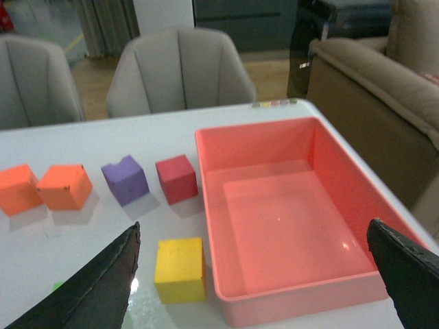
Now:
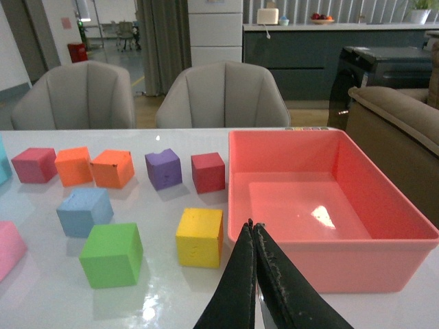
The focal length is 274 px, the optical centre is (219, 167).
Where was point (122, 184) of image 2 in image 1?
[80, 203]
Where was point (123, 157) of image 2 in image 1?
[75, 173]
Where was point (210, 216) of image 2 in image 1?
[189, 249]
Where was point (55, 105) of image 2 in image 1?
out of view
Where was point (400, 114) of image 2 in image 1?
[362, 69]
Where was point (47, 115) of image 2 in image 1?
out of view
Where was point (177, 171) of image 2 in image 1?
[142, 182]
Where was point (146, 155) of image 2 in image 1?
[102, 169]
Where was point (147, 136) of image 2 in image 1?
[99, 131]
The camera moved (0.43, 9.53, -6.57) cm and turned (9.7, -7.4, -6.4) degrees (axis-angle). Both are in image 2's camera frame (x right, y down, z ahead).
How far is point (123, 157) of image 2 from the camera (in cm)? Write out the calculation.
In image 1: (75, 173)
Lens distortion: small
With the camera's turn undone = (75, 173) rotated by (-9.7, 7.4, 6.4) degrees = (114, 205)
Shift in y = 205 - 157 = 48 px
Pixels from centre = 205 - 167 = 38 px
Depth = (focal length · move down - pixels from centre · move ahead) / shift = (274 · 9.53 - 38 · (-6.57)) / 48 = (2611.22 - (-249.66)) / 48 = 2860.88 / 48 = 59.6 cm
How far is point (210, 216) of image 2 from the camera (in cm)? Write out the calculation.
In image 1: (189, 249)
Lens distortion: small
With the camera's turn undone = (189, 249) rotated by (-9.7, 7.4, 6.4) degrees = (212, 300)
Shift in y = 300 - 216 = 84 px
Pixels from centre = 300 - 167 = 133 px
Depth = (focal length · move down - pixels from centre · move ahead) / shift = (274 · 9.53 - 133 · (-6.57)) / 84 = (2611.22 - (-873.81)) / 84 = 3485.03 / 84 = 41.5 cm
